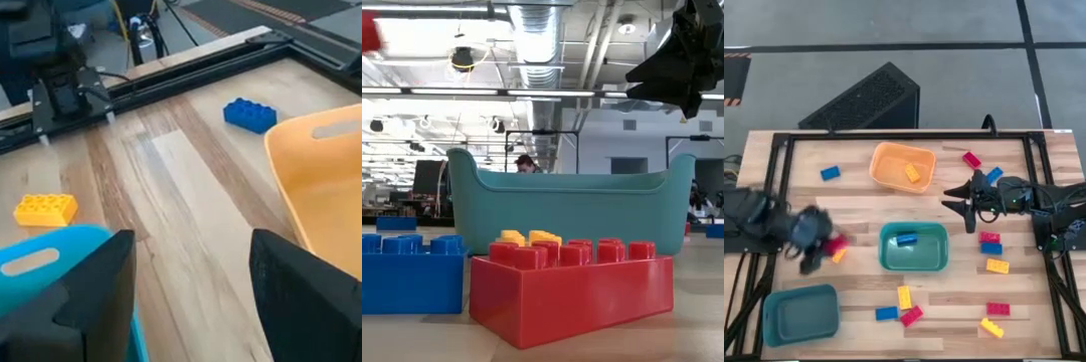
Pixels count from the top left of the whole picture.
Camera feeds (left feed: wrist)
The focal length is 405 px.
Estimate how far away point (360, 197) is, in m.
0.376
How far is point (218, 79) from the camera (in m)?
0.656
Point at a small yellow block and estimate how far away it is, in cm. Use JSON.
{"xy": [45, 208], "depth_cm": 44.6}
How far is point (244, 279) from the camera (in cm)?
33.7
